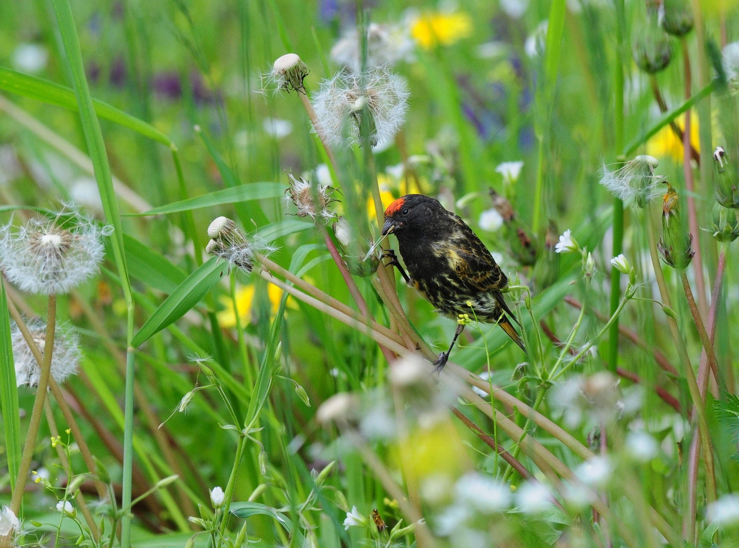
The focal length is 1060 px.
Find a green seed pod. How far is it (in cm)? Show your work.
Position in the image: (674, 232)
Edge pixels: (666, 182), (679, 268)
Size in the image = √((679 - 666)² + (268 - 182)²) = 87 px
Real size ≈ 3.9 cm
Depth = focal length · real size / size in the image = 1060 · 3.9 / 87 = 47.5 cm
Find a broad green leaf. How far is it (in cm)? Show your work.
Position in the image: (220, 198)
Edge pixels: (130, 215), (283, 187)
Size in the image = √((283 - 130)² + (215 - 187)²) = 156 px
Real size ≈ 8.0 cm
Depth = focal length · real size / size in the image = 1060 · 8.0 / 156 = 54.4 cm
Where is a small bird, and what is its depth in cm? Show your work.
Position in the image: (447, 265)
Edge pixels: (395, 200), (524, 351)
Size in the image = √((524 - 395)² + (351 - 200)²) = 199 px
Real size ≈ 11.2 cm
Depth = focal length · real size / size in the image = 1060 · 11.2 / 199 = 59.7 cm
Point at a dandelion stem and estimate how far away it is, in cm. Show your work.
Position in the image: (688, 377)
Edge pixels: (649, 205), (691, 540)
Size in the image = √((691 - 649)² + (540 - 205)²) = 338 px
Real size ≈ 15.0 cm
Depth = focal length · real size / size in the image = 1060 · 15.0 / 338 = 47.0 cm
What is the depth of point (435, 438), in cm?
38.0
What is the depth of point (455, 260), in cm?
58.8
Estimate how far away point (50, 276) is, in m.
0.503
